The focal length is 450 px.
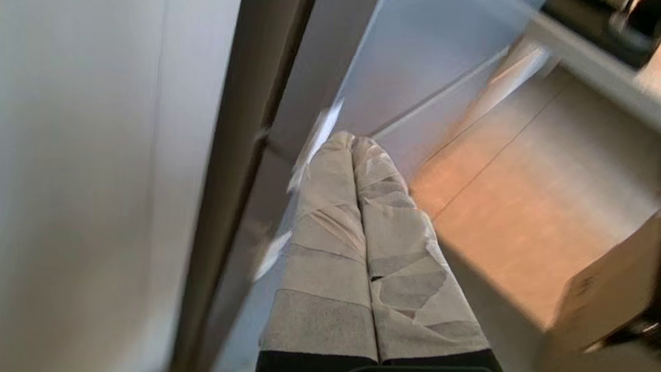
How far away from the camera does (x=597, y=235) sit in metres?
1.84

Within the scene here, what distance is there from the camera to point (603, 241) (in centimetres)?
181.9

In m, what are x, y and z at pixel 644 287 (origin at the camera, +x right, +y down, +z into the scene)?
(0.784, 0.253, 1.140)

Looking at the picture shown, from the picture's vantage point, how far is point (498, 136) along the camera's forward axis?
2069 mm

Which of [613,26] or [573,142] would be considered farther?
[573,142]

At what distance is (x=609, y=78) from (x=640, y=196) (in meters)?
1.65

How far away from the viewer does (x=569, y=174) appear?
2051mm

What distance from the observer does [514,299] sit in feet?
4.89

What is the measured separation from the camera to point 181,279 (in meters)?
0.59

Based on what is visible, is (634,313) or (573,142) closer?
(634,313)

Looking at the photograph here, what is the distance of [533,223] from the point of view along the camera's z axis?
1.76 metres

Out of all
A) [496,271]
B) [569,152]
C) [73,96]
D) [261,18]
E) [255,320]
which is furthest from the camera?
[569,152]

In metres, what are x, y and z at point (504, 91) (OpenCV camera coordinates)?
(0.767, -0.419, 1.980)

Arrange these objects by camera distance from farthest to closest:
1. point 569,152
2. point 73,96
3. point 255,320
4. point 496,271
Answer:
point 569,152, point 496,271, point 255,320, point 73,96

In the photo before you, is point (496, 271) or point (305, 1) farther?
point (496, 271)

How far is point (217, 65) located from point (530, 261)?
1561mm

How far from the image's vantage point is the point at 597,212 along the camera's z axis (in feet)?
6.34

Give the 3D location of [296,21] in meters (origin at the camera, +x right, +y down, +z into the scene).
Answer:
(-0.026, -0.124, 0.331)

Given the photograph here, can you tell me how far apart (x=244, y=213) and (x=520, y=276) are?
4.375ft

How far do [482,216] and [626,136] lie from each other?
1.32 m

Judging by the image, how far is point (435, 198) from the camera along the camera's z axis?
5.506 ft

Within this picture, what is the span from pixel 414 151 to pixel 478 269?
86.2 centimetres

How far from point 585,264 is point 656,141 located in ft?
4.18
